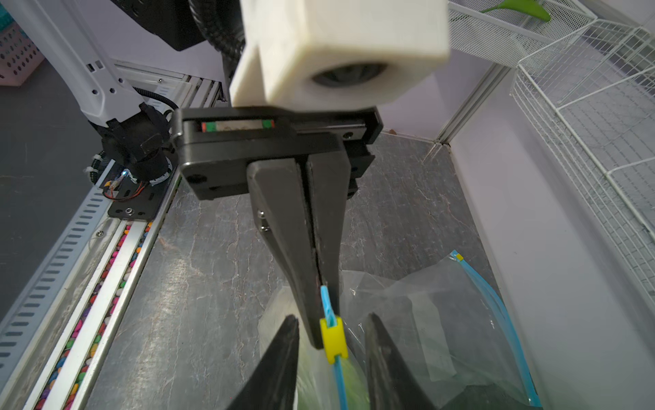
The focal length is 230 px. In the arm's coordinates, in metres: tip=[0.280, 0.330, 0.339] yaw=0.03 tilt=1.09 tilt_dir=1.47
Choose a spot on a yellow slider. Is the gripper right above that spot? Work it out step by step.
Yellow slider: pixel (333, 340)
Spot straight below the gripper: (329, 330)
Gap right in the picture: about 0.002 m
Gap up in the picture: about -0.003 m
Picture right, in the arm's axes = (cos(yaw), sin(yaw)) = (cos(0.03), sin(0.03)) = (1.000, 0.030)
Picture up, in the arm's axes = (-sin(yaw), cos(yaw)) = (-0.030, 1.000)
Move = gap right * picture right + gap up * picture up = 0.002 * (1.000, 0.030) + (-0.003) * (-0.030, 1.000) = (0.002, -0.003) m
Goal = tip + move = (0.280, 0.330) + (0.002, -0.003) = (0.282, 0.327) m
Length of the move = sqrt(0.002^2 + (-0.003)^2) = 0.004 m
Lined up (within 0.02 m)? 0.004 < 0.02, so yes
